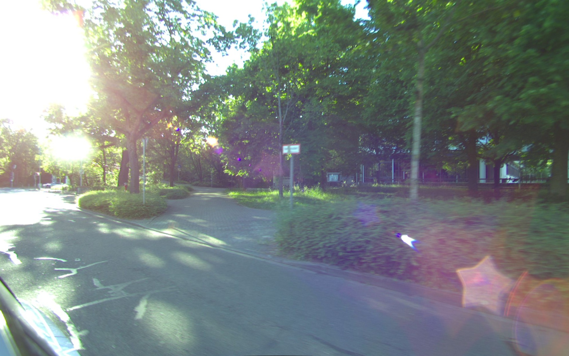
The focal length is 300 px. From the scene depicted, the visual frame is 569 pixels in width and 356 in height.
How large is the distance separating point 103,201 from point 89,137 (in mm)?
22381

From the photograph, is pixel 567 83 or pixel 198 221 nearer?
pixel 567 83

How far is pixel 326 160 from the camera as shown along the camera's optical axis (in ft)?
63.7

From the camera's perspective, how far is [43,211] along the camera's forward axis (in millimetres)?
14977

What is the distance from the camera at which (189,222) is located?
10.2 m

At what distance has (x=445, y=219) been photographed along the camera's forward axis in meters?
4.44

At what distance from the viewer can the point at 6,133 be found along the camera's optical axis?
3115 inches

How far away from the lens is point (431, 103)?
34.9ft

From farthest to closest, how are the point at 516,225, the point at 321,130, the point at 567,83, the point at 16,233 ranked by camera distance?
the point at 321,130 → the point at 16,233 → the point at 567,83 → the point at 516,225

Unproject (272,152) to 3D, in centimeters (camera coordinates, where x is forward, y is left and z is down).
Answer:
(1908, 52, -157)

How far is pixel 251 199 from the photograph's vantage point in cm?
1875

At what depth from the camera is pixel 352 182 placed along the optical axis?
116 ft

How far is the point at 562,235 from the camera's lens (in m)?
3.56

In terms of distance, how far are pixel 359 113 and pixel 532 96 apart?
12478 millimetres

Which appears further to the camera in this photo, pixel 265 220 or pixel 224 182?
pixel 224 182

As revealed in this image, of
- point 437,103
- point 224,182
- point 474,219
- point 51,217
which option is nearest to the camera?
point 474,219

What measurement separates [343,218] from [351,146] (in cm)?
1495

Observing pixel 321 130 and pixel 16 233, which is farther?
pixel 321 130

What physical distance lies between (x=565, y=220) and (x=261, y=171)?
1705 cm

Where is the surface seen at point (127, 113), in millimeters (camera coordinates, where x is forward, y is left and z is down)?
(16351, 8437, -3422)

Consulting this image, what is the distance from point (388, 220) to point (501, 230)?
1.51 metres

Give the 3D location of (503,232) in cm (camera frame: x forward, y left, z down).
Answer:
(375, -283, 69)

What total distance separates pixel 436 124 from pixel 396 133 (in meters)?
8.85
